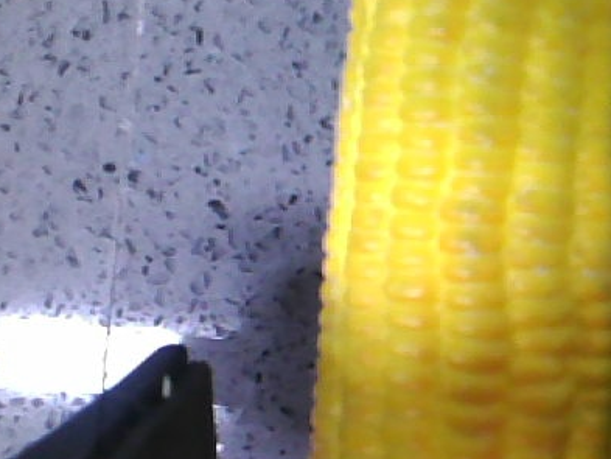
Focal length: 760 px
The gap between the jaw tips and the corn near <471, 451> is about 1.7 centimeters.
